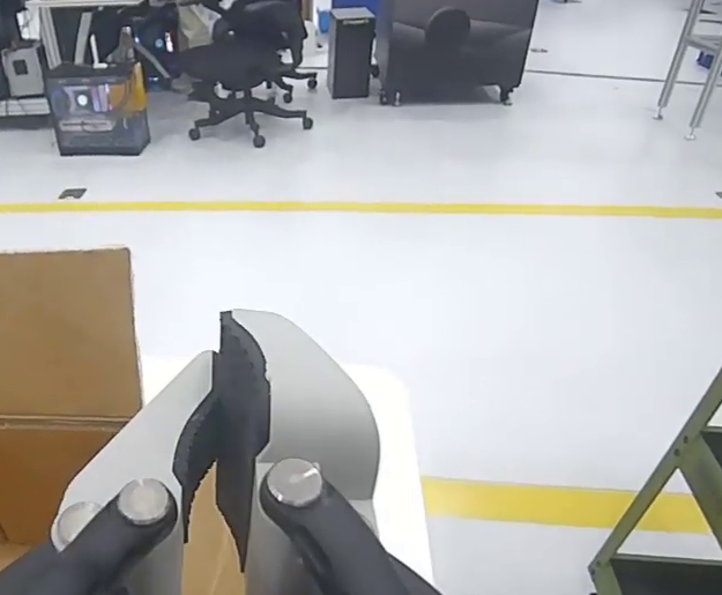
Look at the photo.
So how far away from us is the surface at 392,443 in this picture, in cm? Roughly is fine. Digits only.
57
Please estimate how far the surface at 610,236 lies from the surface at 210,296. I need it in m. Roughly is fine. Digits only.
1.58
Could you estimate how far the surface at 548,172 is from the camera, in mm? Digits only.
2914
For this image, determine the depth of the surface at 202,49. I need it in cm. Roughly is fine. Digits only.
305
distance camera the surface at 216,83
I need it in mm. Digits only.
3109
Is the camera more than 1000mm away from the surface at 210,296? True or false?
True.
